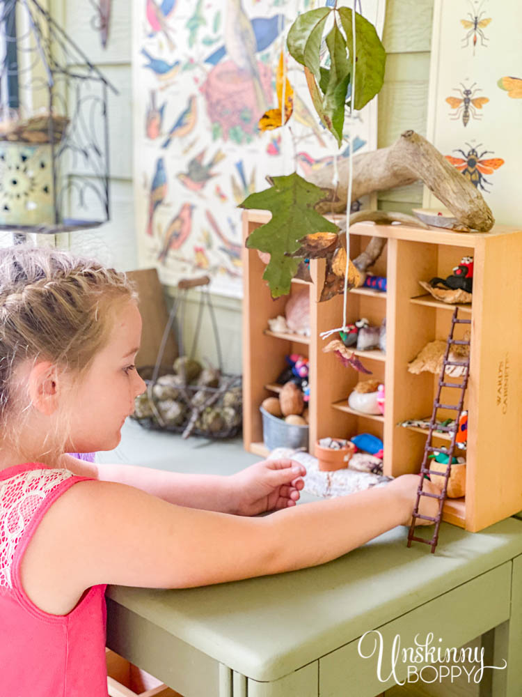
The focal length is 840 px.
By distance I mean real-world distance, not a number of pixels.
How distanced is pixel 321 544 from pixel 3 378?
457 mm

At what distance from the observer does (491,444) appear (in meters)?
1.25

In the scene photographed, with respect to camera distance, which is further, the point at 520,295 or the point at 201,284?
the point at 201,284

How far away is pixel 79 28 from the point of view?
2.13m

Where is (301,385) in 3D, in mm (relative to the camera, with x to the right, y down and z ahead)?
(79, 71, 1637)

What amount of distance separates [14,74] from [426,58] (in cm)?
125

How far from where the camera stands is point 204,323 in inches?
78.1

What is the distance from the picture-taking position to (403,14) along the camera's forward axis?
4.59ft

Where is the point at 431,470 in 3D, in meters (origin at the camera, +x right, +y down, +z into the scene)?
(0.26, 0.19, 1.29)

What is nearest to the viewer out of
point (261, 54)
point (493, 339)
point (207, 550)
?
point (207, 550)

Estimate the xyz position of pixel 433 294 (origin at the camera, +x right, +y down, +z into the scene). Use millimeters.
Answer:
(267, -83, 1297)

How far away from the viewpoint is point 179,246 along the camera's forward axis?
1992 mm

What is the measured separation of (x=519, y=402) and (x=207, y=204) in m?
0.90

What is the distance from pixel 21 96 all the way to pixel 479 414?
1.58 m

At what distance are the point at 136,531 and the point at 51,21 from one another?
4.46ft

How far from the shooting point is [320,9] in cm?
100

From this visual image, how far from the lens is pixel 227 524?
1.02m

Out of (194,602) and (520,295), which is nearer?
(194,602)

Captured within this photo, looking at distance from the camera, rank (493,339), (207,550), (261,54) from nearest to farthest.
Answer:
(207,550) < (493,339) < (261,54)

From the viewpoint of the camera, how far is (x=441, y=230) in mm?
1238

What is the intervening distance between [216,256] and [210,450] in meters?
0.48

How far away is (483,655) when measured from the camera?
4.23ft

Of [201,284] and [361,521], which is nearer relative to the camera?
[361,521]
